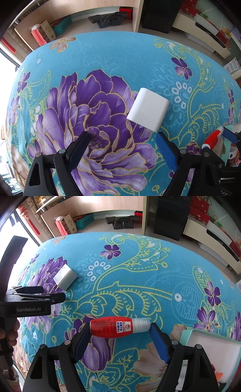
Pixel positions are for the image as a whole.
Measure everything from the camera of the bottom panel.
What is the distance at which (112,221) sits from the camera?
747 mm

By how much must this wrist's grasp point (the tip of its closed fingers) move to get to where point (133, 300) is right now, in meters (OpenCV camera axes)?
(0.020, -0.036, 0.014)

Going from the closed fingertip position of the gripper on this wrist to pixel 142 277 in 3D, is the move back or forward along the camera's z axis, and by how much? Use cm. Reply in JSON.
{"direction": "forward", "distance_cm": 2.1}

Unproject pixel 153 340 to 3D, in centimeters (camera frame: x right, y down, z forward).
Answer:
(4.0, 4.8, 9.7)

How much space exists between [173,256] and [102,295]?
164mm

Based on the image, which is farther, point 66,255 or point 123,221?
point 123,221

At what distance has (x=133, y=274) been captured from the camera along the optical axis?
0.506 feet

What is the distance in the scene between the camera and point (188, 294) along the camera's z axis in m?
0.133

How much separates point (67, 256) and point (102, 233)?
115 mm

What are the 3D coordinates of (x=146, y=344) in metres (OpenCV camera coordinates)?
(0.040, 0.067, 0.121)

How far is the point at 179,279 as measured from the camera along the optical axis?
142mm

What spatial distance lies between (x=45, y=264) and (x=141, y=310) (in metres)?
0.303

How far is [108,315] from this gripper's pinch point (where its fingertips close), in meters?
0.025

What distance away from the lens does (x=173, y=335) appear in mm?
120

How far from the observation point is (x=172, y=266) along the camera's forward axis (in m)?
0.151

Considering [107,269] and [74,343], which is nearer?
[74,343]

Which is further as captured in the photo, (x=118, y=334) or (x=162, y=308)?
(x=162, y=308)

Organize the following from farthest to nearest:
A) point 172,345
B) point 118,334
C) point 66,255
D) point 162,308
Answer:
point 66,255, point 162,308, point 118,334, point 172,345

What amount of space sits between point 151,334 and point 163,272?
0.111 m

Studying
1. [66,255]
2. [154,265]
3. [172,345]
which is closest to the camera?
[172,345]

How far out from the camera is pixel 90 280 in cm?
16.2

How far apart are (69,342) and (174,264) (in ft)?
0.675

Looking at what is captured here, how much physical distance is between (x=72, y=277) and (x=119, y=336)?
0.137 m

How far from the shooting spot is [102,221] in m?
1.016

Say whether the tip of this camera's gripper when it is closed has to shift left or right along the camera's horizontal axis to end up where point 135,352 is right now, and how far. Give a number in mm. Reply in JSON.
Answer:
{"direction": "right", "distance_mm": 21}

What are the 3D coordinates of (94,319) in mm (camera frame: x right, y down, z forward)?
(-32, 25, 111)

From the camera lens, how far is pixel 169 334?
121 mm
